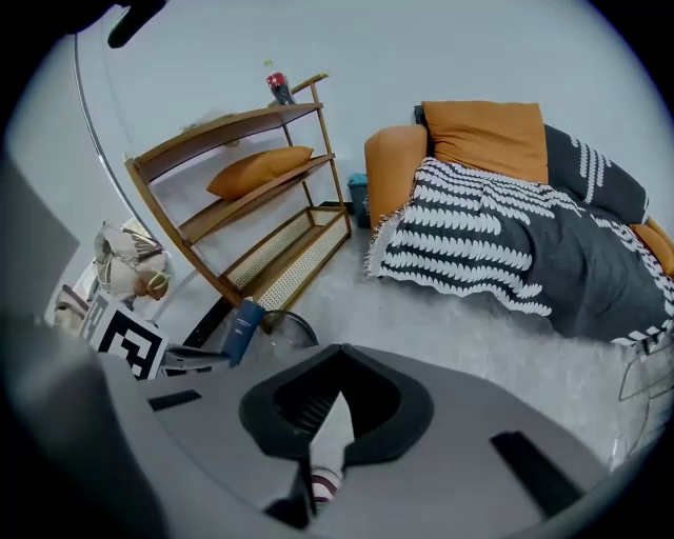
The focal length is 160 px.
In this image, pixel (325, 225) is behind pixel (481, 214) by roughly 42 cm.
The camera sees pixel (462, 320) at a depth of 48 cm.
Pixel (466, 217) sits 30 cm from the camera.
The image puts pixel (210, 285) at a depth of 60 cm.
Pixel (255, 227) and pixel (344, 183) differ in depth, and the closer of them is pixel (255, 227).
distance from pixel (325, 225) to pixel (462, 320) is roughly 67 cm
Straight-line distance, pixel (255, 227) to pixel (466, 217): 85 cm.
